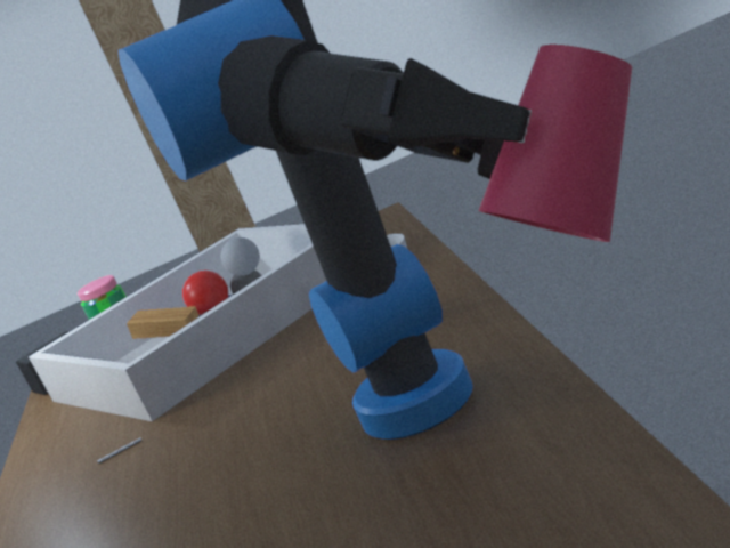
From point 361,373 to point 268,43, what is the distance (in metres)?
0.628

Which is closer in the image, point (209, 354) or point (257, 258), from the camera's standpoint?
point (209, 354)

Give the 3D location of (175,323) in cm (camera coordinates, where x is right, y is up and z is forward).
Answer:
(-25.7, -6.7, 146.1)

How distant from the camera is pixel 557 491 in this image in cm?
83.7

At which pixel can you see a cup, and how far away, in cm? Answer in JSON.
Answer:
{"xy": [566, 145], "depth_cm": 51.8}

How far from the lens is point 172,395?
135.1 cm

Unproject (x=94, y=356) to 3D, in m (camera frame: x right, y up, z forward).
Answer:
(-0.399, -0.122, 1.593)

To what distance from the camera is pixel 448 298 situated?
1.315 metres

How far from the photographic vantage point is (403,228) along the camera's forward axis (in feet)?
5.472

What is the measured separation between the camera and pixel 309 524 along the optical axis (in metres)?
0.945

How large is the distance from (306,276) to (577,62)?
98.4 centimetres

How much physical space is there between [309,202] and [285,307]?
52.1 centimetres

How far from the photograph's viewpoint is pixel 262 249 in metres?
1.718

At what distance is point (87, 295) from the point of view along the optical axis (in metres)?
1.678

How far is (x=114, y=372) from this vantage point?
1340mm

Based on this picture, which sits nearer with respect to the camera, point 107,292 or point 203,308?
point 203,308

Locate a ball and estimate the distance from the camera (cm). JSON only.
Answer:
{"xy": [240, 256], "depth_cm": 155.1}

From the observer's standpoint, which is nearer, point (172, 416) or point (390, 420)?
point (390, 420)

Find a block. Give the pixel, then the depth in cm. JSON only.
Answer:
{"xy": [160, 322], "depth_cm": 146.7}

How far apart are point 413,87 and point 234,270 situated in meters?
1.052
